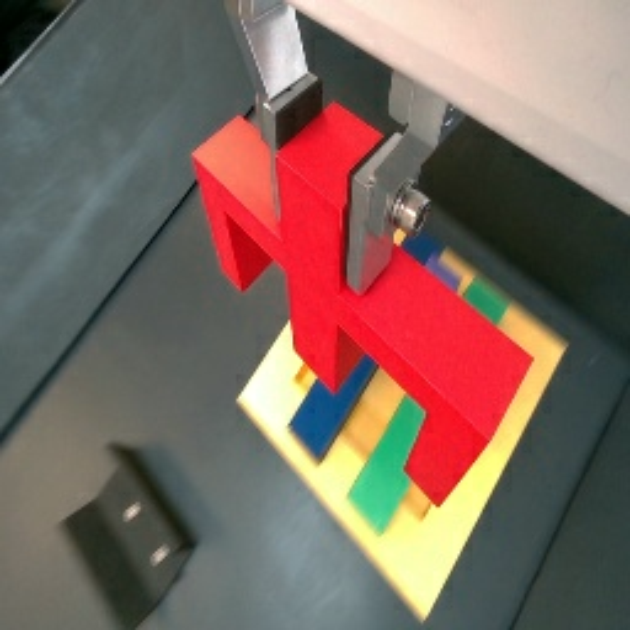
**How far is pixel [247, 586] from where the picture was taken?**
~401 millimeters

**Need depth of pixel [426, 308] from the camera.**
~140 millimeters

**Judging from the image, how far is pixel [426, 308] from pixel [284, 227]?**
~58 millimeters

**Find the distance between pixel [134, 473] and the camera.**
~408 millimeters

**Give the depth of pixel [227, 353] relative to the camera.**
~475 millimeters

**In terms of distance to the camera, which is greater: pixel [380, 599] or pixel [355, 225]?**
Pixel [380, 599]

